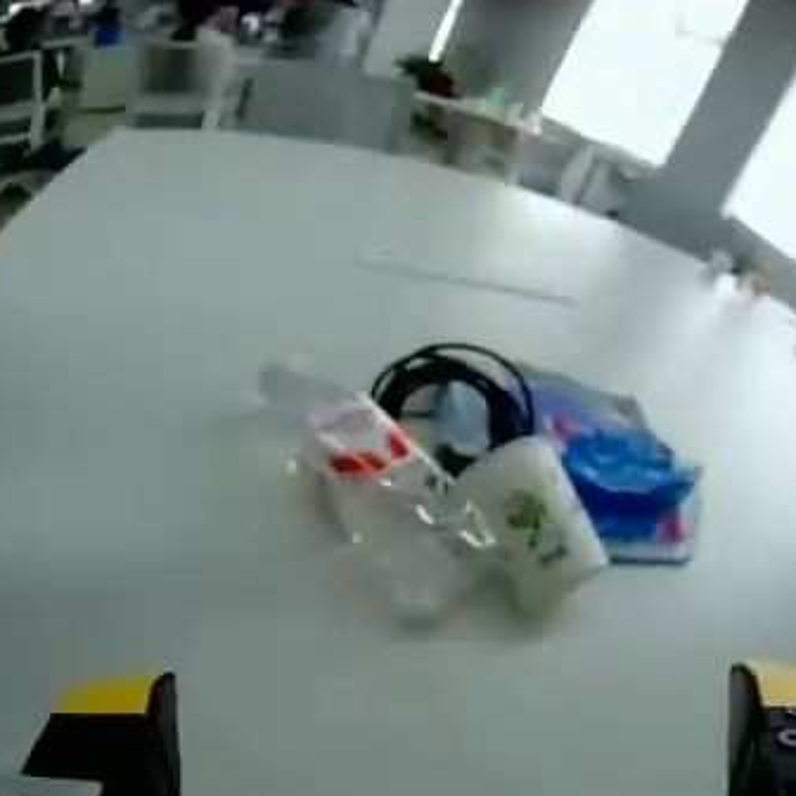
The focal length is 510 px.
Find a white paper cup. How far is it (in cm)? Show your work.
Pixel: (520, 484)
Edges: (494, 450), (572, 589)
Span in pixels = √((572 − 494)² + (589 − 450)²) = 159 px
Real span ≈ 8.5 cm
Distance = focal length × real span / span in pixels = 510 × 8.5 / 159 = 27.3 cm
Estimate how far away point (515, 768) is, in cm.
21.5
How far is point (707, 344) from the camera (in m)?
0.756
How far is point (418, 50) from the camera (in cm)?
411.8
